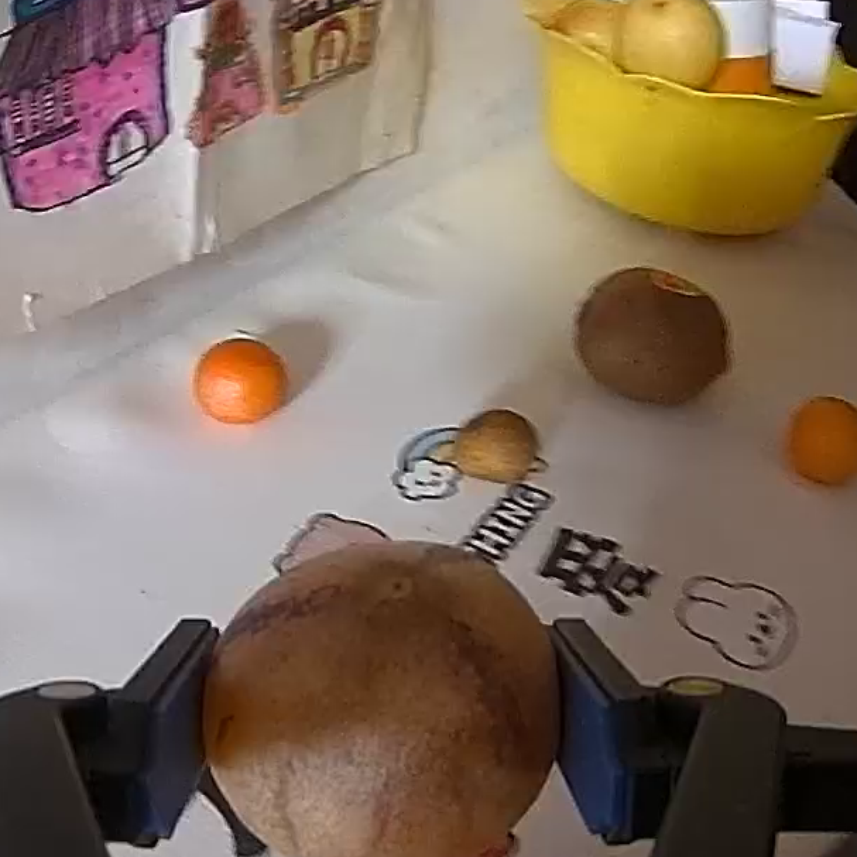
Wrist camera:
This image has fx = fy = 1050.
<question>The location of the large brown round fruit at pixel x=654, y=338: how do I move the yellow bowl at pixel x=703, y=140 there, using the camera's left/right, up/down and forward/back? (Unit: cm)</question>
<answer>left: 5.5 cm; down: 10.5 cm; back: 9.9 cm</answer>
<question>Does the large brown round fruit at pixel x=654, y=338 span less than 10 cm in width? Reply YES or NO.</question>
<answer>YES</answer>
